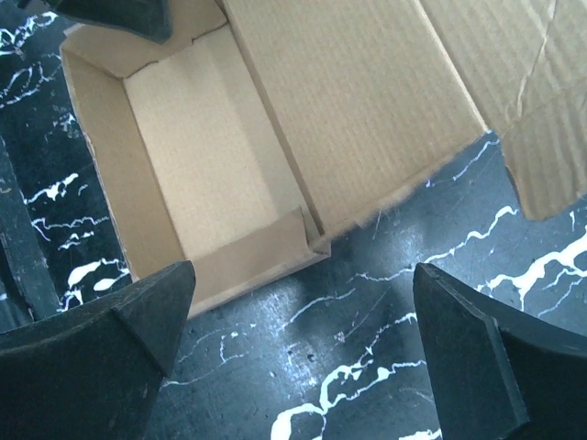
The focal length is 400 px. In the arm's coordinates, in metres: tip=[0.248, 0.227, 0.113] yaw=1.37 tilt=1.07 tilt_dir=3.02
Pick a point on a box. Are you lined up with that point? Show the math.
Box: at (198, 156)
Spot straight below the gripper: (329, 282)
Gap right in the picture ≈ -0.087 m
Gap up in the picture ≈ 0.084 m
Picture right, in the arm's axes = (cos(yaw), sin(yaw)) = (cos(1.37), sin(1.37)) = (0.199, 0.980)
Picture up, in the arm's axes = (-sin(yaw), cos(yaw)) = (-0.980, 0.199)
Move = gap right × picture right + gap up × picture up = -0.087 × (0.199, 0.980) + 0.084 × (-0.980, 0.199) = (-0.100, -0.069) m
Goal = tip + move = (0.248, 0.227) + (-0.100, -0.069) = (0.148, 0.158) m
Length of the move = √((-0.100)² + (-0.069)²) = 0.121 m
Lined up (within 0.02 m)? 0.121 ≥ 0.02, so no
